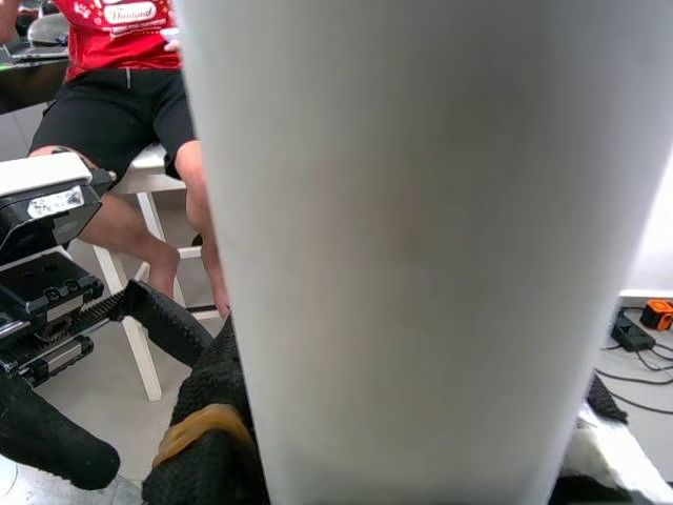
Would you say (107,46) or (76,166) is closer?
(76,166)

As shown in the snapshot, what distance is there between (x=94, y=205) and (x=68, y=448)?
9.6 centimetres

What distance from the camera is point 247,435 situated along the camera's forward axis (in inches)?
2.67

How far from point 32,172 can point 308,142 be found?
16.6 cm

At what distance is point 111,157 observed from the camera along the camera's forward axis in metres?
0.913

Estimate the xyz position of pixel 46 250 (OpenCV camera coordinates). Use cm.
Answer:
(-12.5, 0.2, 18.6)

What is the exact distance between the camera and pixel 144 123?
95.7cm

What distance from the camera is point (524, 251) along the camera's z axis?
0.049m

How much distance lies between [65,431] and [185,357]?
0.187 feet

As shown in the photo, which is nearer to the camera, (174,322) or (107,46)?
(174,322)

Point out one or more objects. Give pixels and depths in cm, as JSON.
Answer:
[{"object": "person", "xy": [117, 64], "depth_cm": 93.7}, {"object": "leg", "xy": [421, 253], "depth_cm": 4.9}]

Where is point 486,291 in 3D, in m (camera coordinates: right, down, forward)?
(0.018, 0.005, 0.051)

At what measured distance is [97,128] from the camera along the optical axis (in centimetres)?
90.3

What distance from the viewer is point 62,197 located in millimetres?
170

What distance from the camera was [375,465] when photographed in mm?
64

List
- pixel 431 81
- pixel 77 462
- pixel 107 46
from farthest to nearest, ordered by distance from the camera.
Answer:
pixel 107 46
pixel 77 462
pixel 431 81

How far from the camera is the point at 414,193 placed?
0.048m

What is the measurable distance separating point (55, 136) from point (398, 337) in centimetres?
103.7
